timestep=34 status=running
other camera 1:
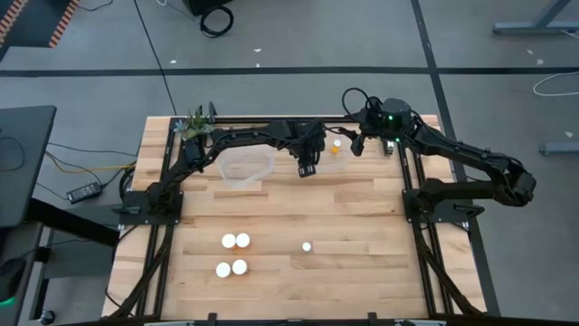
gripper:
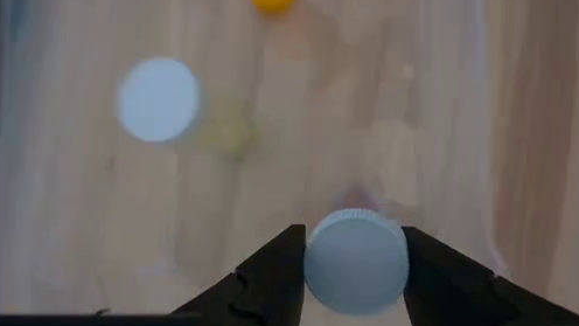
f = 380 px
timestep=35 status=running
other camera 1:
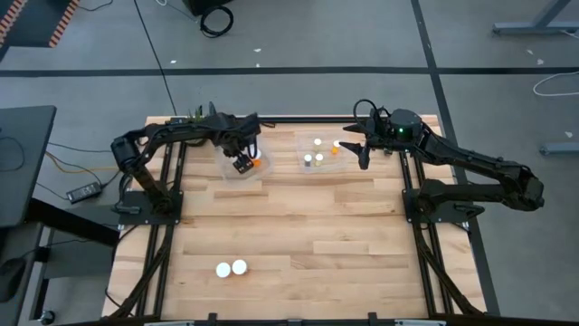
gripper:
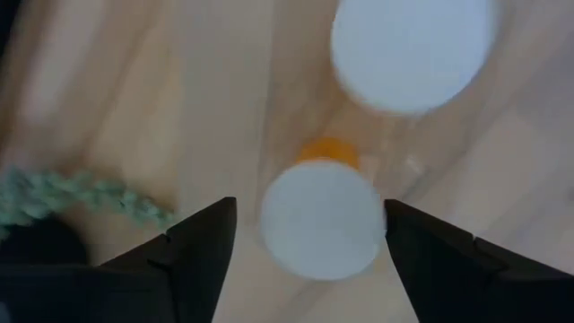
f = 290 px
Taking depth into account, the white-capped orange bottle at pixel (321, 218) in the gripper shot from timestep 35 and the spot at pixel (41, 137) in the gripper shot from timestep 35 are 6.4in apart.
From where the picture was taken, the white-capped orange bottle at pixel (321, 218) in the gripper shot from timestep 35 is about 2.7in away.
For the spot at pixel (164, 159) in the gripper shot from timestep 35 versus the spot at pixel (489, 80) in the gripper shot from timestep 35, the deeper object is the spot at pixel (164, 159) in the gripper shot from timestep 35.
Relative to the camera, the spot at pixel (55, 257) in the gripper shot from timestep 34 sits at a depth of 7.5in.
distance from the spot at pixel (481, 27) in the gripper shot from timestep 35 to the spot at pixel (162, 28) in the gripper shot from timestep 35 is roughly 4.9in
